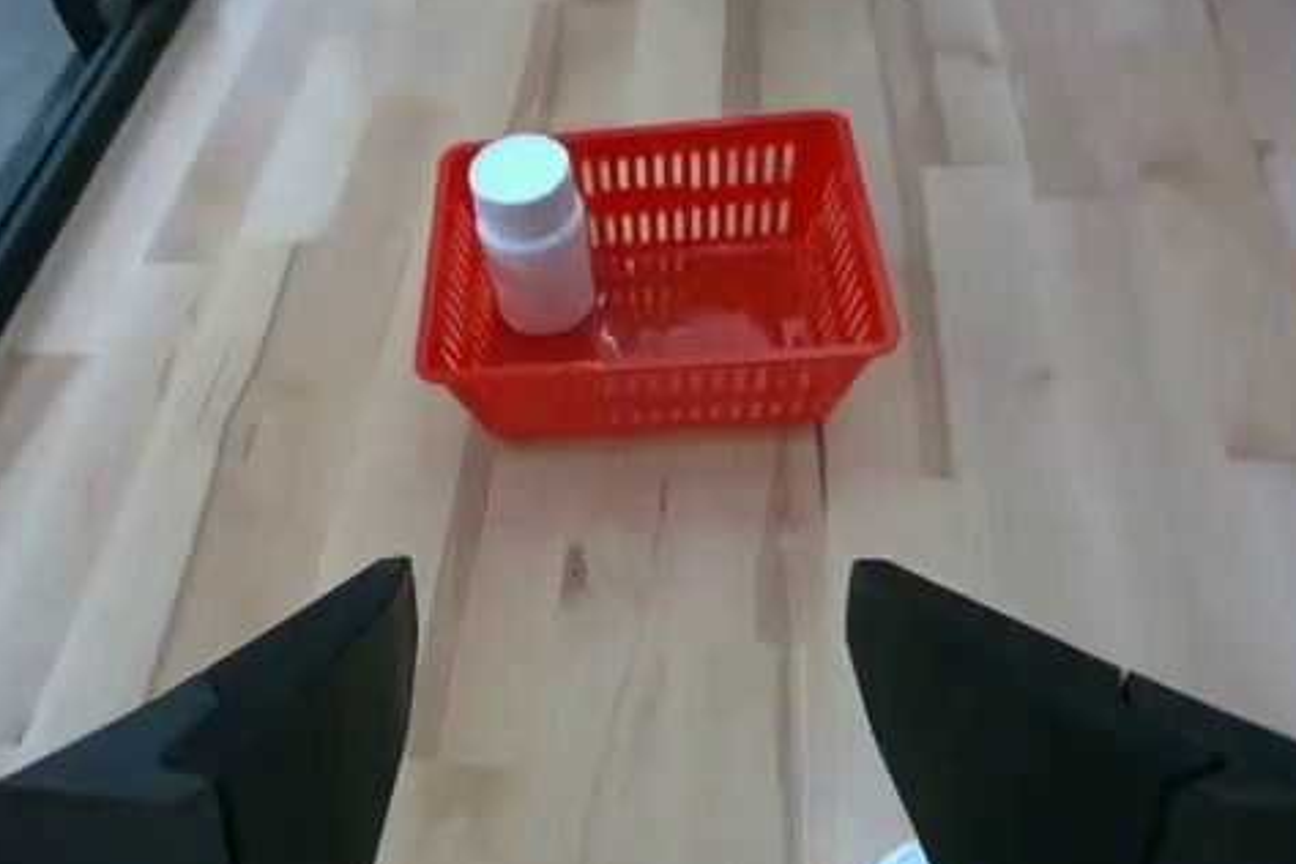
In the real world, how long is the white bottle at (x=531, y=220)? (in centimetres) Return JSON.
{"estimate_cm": 7.7}
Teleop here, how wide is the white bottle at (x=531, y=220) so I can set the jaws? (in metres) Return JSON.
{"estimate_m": 0.039}
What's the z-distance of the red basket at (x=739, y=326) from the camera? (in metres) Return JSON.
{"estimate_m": 0.352}
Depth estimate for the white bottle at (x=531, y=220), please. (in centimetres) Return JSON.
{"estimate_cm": 30.5}
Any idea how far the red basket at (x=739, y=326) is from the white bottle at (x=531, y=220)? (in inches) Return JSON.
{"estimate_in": 3.9}
